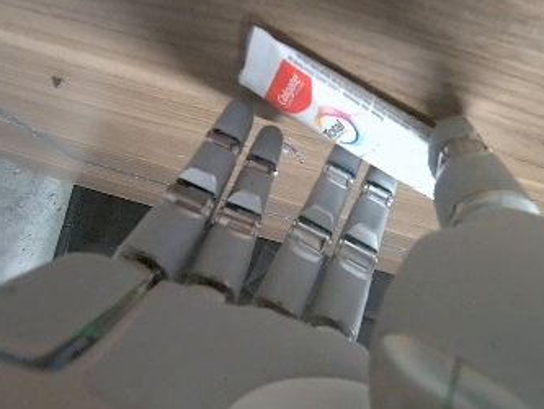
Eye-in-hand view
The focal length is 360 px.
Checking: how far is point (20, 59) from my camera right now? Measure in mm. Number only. 218
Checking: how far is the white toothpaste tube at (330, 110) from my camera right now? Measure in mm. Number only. 135
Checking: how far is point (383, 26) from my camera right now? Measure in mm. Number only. 105
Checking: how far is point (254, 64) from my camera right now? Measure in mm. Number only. 135
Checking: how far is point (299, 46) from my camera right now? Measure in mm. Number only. 127
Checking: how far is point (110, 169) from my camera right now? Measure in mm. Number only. 462
